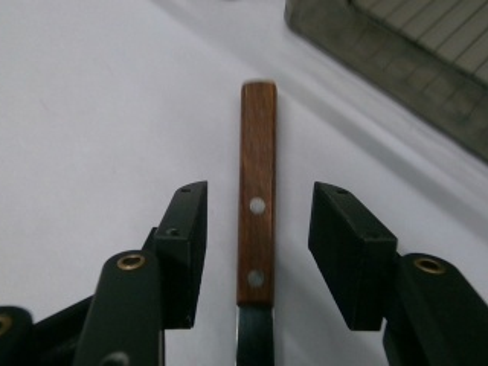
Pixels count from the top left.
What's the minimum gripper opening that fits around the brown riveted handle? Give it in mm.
13
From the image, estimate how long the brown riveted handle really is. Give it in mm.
93
